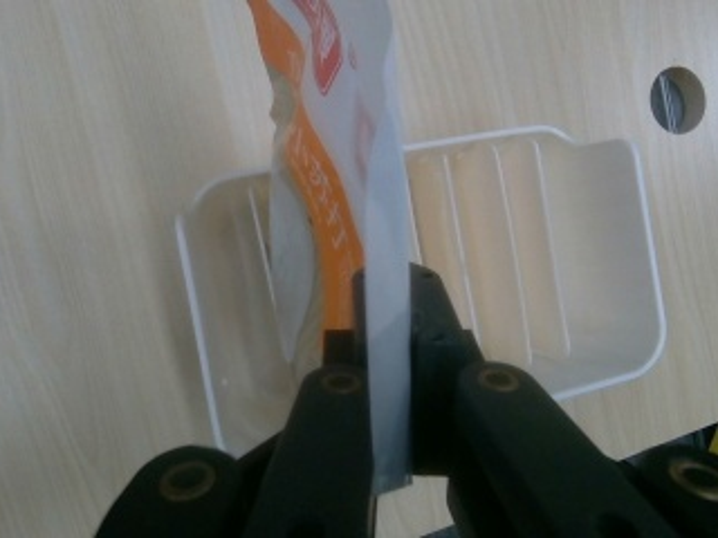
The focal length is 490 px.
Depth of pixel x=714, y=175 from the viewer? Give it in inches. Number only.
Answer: 15
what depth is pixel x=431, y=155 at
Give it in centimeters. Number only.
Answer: 30
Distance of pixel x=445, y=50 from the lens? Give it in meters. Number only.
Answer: 0.32
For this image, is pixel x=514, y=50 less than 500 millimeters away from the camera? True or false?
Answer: True
